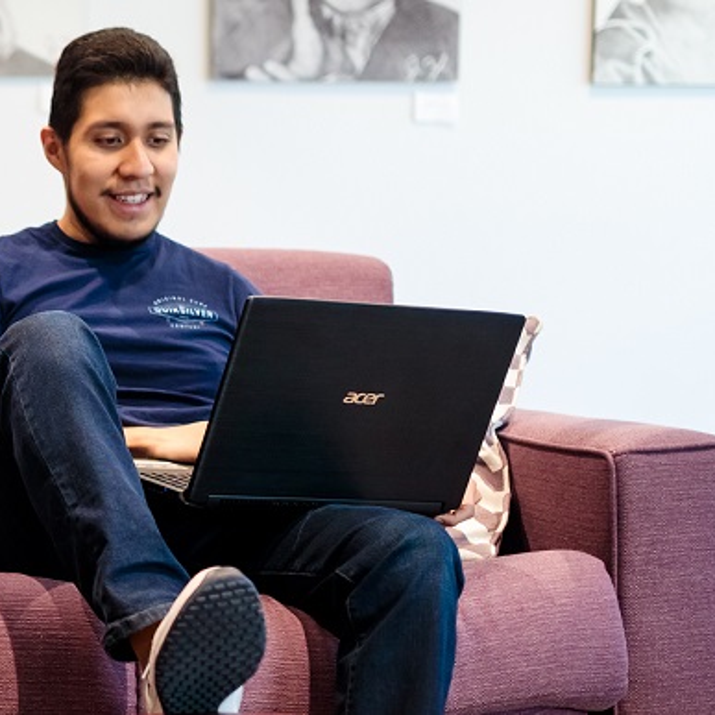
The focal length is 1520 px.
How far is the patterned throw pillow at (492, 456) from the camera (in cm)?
211.9
